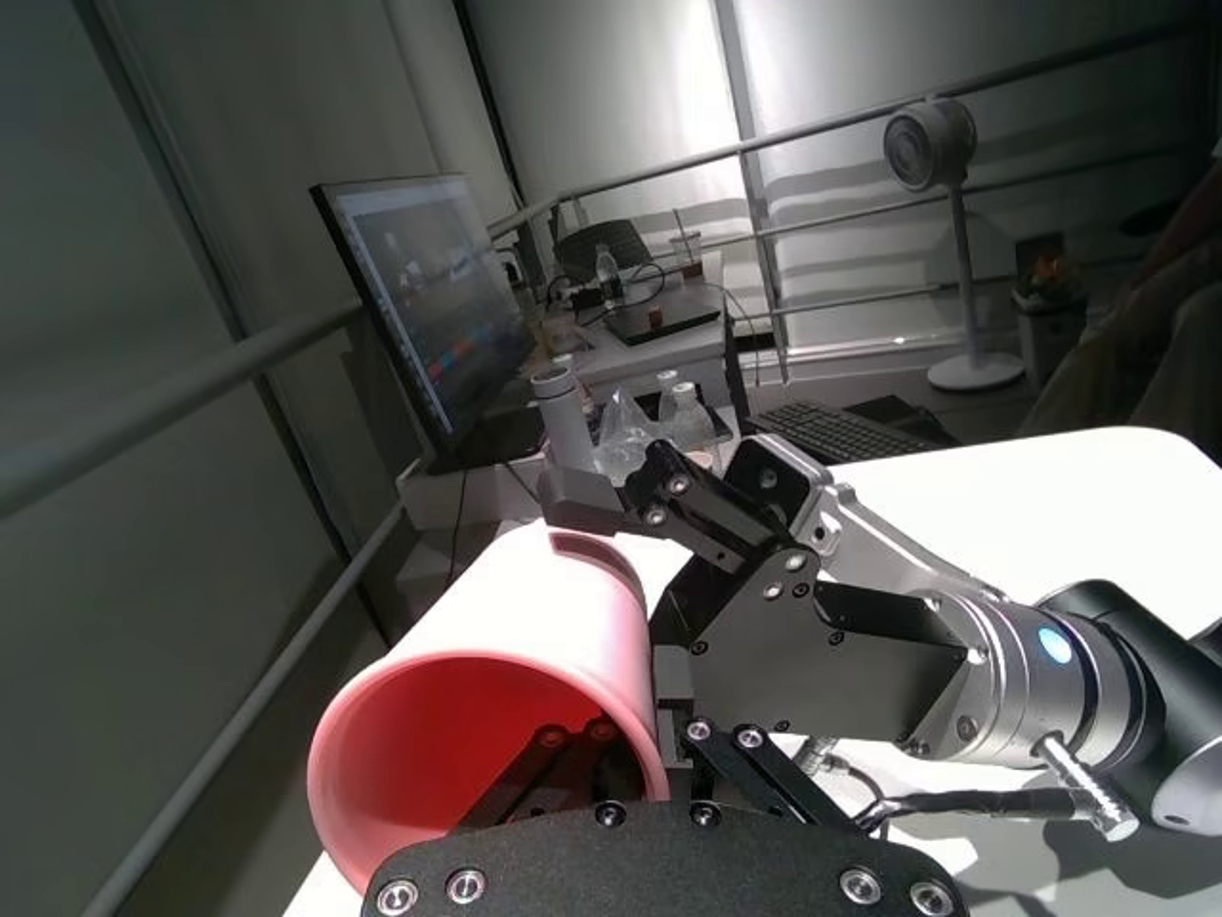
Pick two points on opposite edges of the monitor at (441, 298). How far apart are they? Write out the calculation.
Physical size ≈ 36.3 cm
Edges: (385, 180), (490, 401)
Size in pixels = √((490 - 385)² + (401 - 180)²) = 245 px
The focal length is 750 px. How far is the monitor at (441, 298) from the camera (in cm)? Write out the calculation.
Depth = focal length × physical size / size in pixels = 750 × 36.3 / 245 = 111.1 cm
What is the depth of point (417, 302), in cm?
103.7
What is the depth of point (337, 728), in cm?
13.9
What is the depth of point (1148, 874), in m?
0.311
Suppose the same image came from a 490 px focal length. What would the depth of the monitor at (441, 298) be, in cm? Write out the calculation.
Depth = focal length × physical size / size in pixels = 490 × 36.3 / 245 = 72.6 cm
